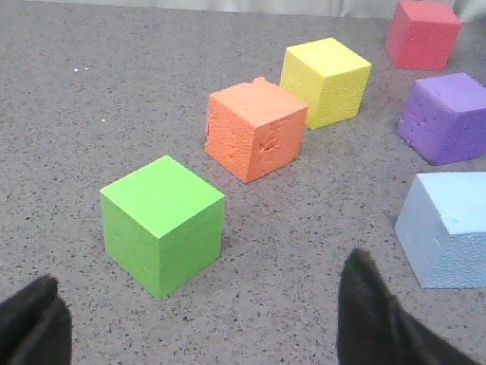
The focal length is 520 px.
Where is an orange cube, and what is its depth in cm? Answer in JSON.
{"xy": [256, 119], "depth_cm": 42.1}
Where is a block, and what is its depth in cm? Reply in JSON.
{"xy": [163, 213], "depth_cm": 33.1}
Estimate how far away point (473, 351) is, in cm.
34.2
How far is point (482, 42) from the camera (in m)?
0.696
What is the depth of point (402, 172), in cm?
47.8
